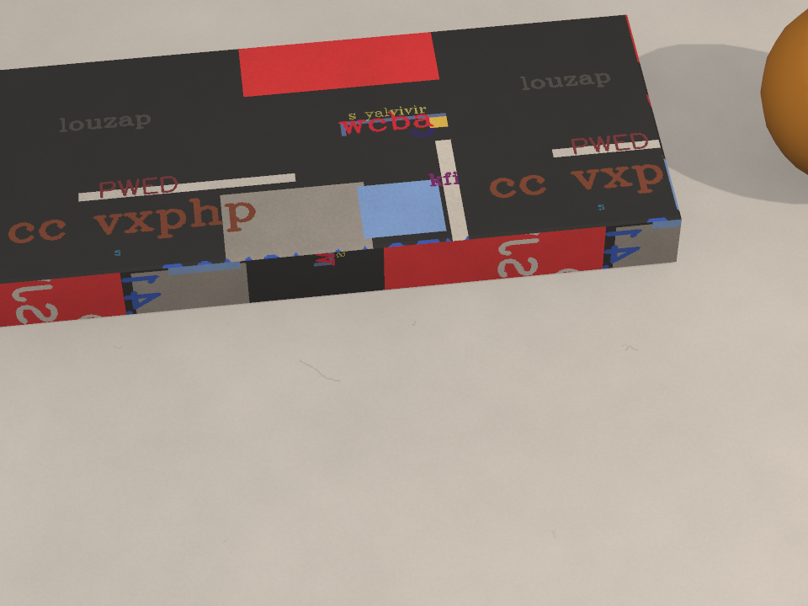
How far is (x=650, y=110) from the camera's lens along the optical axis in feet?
2.313

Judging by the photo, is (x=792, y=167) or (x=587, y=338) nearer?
(x=587, y=338)

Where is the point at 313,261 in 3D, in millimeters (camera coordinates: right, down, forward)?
(-26, -12, 672)

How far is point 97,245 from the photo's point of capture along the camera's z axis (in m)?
0.671

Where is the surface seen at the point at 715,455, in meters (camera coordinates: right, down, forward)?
(0.087, 0.043, 0.646)

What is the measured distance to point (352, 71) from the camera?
0.717m

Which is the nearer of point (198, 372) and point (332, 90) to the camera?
point (198, 372)

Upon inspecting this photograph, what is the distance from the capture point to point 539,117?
70.4 centimetres

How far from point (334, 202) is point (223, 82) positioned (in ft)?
0.204

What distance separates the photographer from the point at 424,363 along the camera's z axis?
0.669 metres

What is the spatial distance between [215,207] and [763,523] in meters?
0.185

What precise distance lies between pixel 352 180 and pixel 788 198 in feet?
0.445

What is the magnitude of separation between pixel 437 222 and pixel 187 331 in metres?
0.080

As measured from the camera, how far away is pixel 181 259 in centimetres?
66.8

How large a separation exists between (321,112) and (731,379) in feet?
0.492

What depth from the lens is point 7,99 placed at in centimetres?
71.0

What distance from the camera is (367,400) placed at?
2.165 feet

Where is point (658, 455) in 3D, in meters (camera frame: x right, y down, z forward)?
(0.071, 0.043, 0.646)

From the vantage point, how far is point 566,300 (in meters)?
0.683

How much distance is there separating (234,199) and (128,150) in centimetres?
3.9
